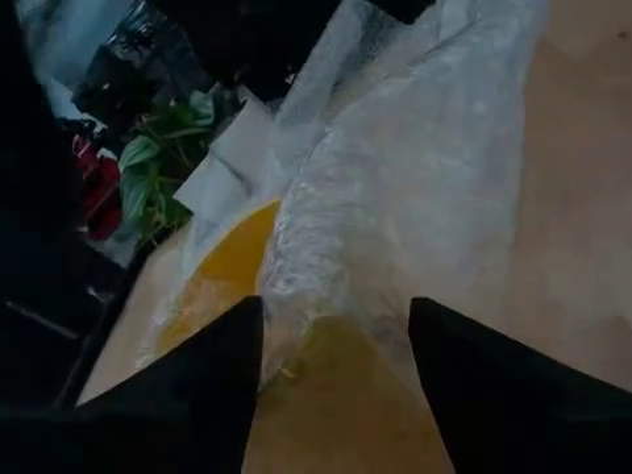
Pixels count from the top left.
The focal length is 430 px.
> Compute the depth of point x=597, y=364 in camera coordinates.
5.5 in.
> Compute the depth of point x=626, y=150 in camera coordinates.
6.9 in.
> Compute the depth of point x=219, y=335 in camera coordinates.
3.1 in.
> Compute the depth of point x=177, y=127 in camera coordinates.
18.8 in.
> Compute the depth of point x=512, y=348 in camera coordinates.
3.0 in.
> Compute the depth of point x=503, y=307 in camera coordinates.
6.8 in.
